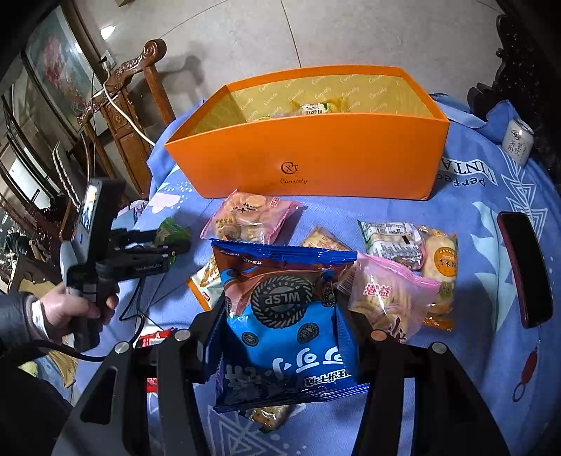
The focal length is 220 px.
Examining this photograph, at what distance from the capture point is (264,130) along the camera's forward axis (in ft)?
0.652

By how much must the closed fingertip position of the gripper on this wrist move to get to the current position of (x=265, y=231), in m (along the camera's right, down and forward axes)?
(-0.018, -0.044, 0.094)

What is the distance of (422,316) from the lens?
0.435 feet

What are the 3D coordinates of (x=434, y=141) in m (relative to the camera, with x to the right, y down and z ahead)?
(0.149, -0.095, 0.155)

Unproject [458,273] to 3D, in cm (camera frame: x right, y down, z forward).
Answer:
(18.4, 3.6, 16.8)

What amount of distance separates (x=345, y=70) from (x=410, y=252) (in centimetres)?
31.8

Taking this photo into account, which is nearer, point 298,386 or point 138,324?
point 298,386

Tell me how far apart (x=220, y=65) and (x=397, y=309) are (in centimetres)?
63.6

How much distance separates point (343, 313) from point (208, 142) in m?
0.227

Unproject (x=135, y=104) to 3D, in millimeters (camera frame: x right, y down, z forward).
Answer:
(-573, -525, 578)

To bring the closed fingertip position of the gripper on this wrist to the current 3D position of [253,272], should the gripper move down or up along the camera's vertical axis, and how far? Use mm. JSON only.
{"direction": "up", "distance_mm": 19}

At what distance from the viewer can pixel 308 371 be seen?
88mm

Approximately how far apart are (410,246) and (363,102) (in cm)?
29.4

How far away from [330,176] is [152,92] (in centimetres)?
49.2

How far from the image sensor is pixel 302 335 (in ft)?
0.306

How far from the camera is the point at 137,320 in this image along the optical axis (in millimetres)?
241

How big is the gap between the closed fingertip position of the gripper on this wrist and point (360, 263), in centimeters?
6.7

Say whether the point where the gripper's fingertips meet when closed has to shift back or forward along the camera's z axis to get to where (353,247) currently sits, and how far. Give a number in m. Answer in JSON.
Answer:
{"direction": "forward", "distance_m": 0.094}

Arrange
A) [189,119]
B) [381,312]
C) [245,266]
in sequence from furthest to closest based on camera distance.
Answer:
1. [189,119]
2. [381,312]
3. [245,266]

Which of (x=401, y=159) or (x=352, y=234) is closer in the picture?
(x=401, y=159)

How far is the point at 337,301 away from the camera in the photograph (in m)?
0.101

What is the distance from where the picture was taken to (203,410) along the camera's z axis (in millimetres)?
160

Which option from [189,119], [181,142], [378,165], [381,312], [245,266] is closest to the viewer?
[245,266]

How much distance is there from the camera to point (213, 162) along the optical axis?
0.252 metres

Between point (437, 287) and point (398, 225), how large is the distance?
79 mm

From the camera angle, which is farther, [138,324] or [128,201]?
[128,201]

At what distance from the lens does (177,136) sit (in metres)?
0.254
